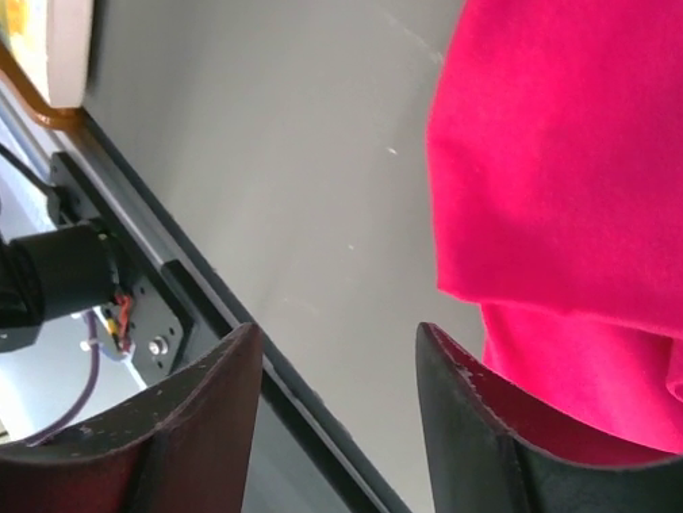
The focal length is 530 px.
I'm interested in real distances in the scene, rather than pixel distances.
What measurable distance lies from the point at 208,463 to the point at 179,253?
289 mm

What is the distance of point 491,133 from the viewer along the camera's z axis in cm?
15.9

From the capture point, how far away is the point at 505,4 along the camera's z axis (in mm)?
146

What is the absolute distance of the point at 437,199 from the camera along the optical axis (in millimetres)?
172

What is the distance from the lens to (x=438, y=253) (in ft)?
0.563

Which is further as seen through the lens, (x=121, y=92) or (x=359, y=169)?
(x=121, y=92)

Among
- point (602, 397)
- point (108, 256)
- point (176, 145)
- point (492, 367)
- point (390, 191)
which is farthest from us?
point (108, 256)

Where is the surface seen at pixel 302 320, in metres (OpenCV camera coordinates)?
(-0.021, 0.034, 0.287)

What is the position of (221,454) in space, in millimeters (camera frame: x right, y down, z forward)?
(-23, 37, 99)

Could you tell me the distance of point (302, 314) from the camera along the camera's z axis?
0.285 m

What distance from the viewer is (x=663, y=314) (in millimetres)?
138

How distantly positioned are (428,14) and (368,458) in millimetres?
214

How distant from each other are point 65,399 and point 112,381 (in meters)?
0.148

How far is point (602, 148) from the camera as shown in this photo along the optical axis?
0.476 ft

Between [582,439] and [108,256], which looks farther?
[108,256]

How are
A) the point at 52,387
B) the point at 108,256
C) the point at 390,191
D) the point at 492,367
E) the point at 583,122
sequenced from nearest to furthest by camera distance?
the point at 583,122 → the point at 492,367 → the point at 390,191 → the point at 108,256 → the point at 52,387

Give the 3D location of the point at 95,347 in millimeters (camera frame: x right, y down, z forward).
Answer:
(-218, 80, 470)

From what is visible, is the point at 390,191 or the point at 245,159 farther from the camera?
the point at 245,159

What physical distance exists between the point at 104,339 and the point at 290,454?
23.0cm

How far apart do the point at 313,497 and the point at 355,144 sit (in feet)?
0.697

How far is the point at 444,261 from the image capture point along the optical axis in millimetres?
169

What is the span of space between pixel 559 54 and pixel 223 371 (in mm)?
121

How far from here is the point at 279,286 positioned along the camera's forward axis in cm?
29.3
